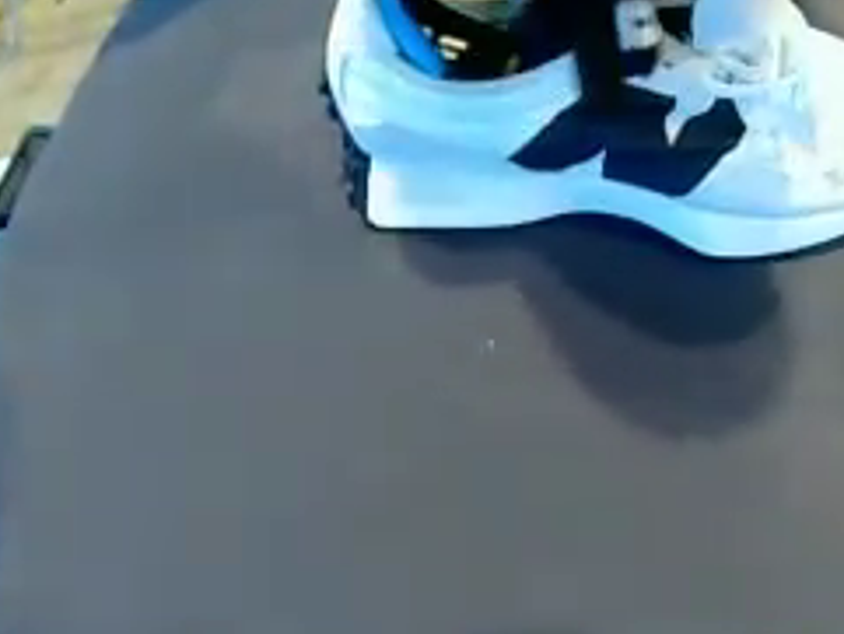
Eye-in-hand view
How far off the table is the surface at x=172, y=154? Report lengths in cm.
0.0 cm.
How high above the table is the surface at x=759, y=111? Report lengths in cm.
6.8 cm.
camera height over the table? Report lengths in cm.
28.3 cm.
